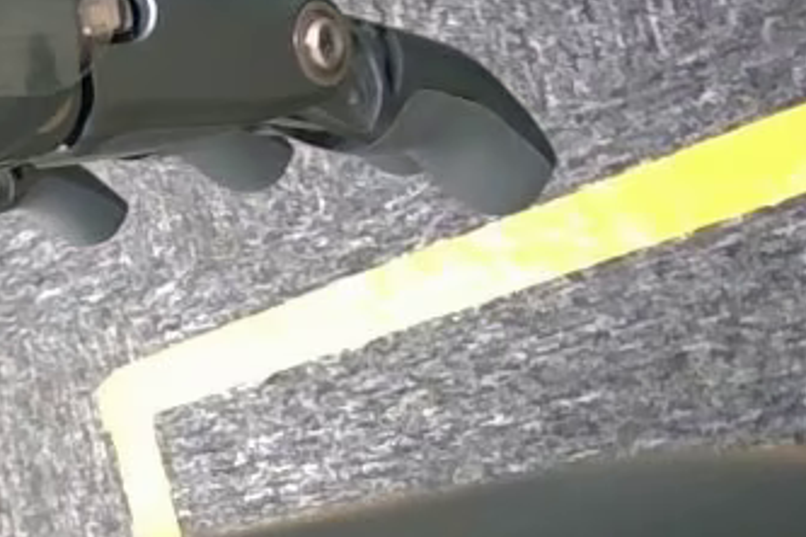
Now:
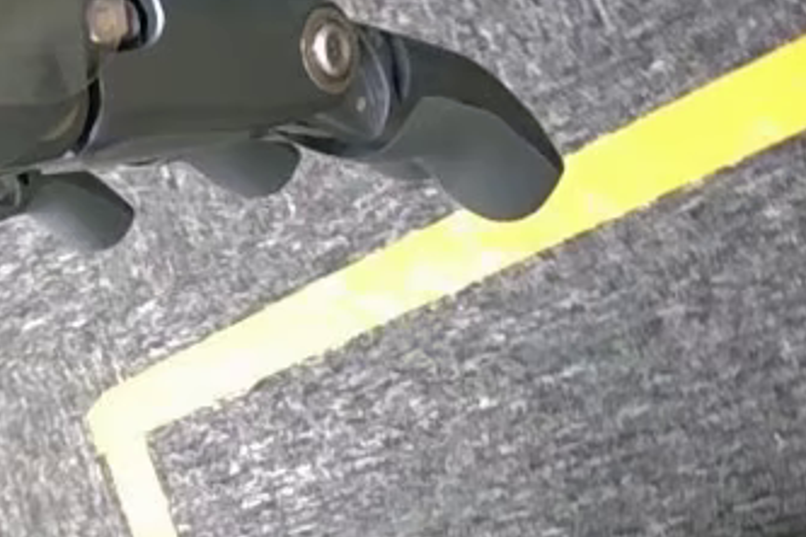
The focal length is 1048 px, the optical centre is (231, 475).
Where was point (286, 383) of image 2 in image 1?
[300, 379]
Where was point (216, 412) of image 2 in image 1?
[227, 401]
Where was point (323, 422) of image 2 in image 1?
[334, 422]
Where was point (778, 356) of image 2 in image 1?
[800, 404]
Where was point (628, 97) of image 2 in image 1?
[674, 125]
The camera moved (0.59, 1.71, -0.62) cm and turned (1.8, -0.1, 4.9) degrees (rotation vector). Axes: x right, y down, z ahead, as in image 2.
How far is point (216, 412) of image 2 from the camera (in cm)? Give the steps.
Same point in image 1: (227, 401)
Lens distortion: small
With the camera's turn undone = (227, 401) rotated by (-1.8, 0.1, -4.9) degrees = (224, 435)
Shift in y = 435 - 412 = 23 px
Pixels from centre = 435 - 475 = -40 px
Depth = (focal length * move down - pixels from centre * move ahead) / shift = (1048 * 1.71 - (-40) * (-0.62)) / 23 = (1792.08 - 24.8) / 23 = 1767.28 / 23 = 76.8 cm
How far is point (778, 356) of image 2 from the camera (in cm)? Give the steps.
Same point in image 1: (800, 404)
Lens distortion: small
With the camera's turn undone = (800, 404) rotated by (-1.8, 0.1, -4.9) degrees = (794, 389)
Shift in y = 389 - 356 = 33 px
Pixels from centre = 389 - 475 = -86 px
Depth = (focal length * move down - pixels from centre * move ahead) / shift = (1048 * 1.71 - (-86) * (-0.62)) / 33 = (1792.08 - 53.32) / 33 = 1738.76 / 33 = 52.7 cm
